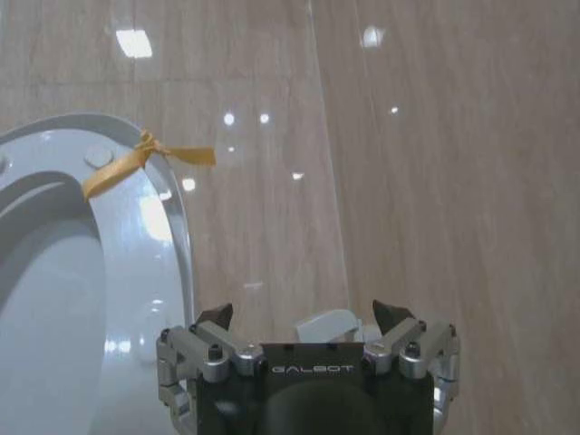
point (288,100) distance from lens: 78.0cm
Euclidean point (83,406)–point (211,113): 54.9cm
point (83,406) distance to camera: 34.4cm
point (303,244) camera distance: 72.9cm
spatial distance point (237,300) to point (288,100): 41.0cm
